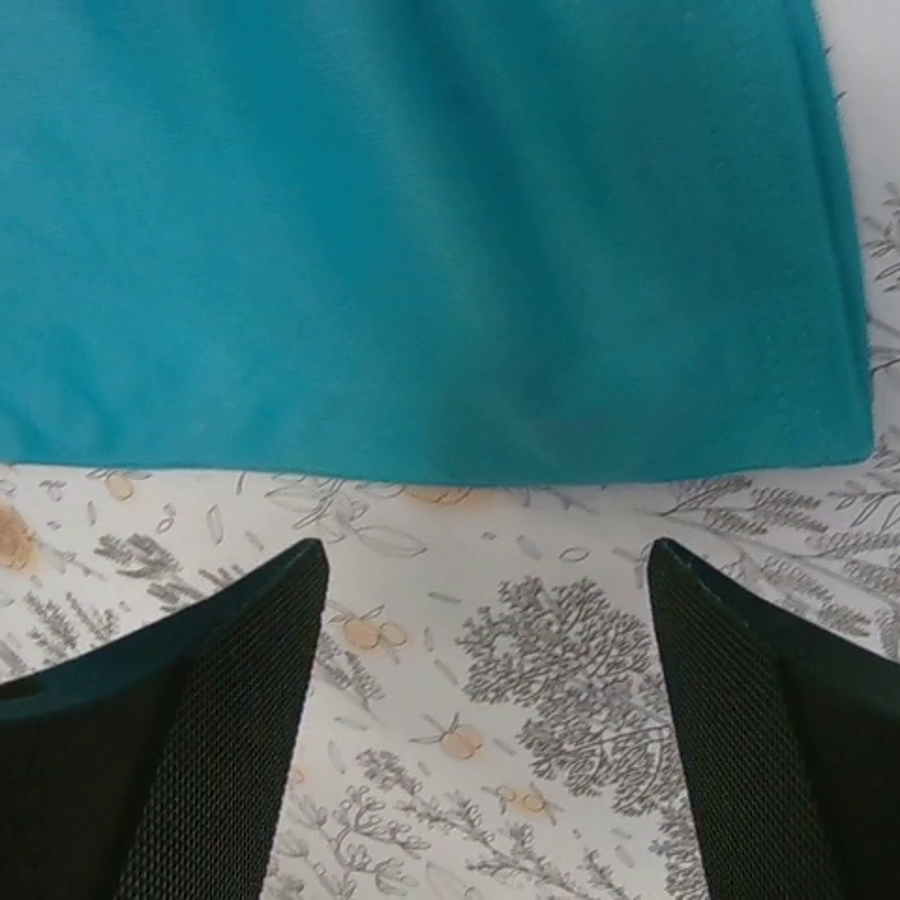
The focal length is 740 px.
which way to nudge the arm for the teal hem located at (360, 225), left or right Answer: left
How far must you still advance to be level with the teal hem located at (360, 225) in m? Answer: 0.071
